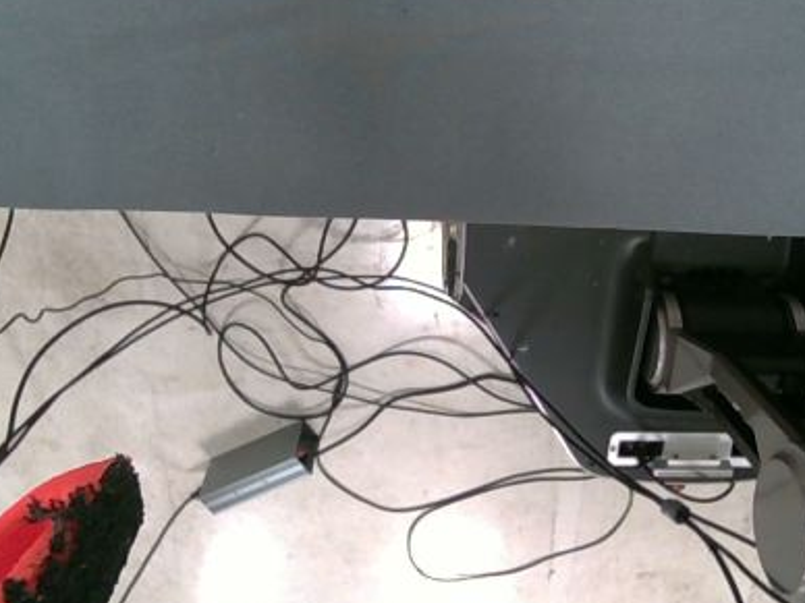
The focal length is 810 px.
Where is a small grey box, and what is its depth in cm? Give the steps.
Position in the image: (272, 458)
Endpoints: (199, 491), (315, 441)
Span in the image = √((315 - 199)² + (491 - 441)²) = 126 px
Actual span ≈ 21.8 cm
Depth = focal length · actual span / span in the image = 810 · 21.8 / 126 = 140.1 cm
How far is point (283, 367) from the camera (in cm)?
137.3
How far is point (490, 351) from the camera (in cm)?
137.1
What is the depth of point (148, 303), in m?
1.28
